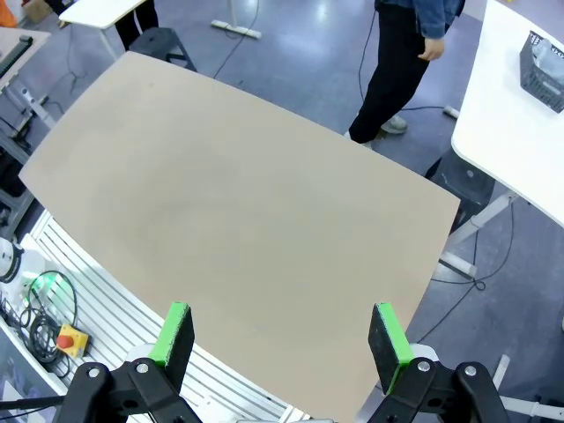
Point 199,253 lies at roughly 68.3 cm from the camera.
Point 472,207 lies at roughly 124.0 cm from the camera.
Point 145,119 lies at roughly 83.2 cm from the camera.
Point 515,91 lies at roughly 84.9 cm from the camera.
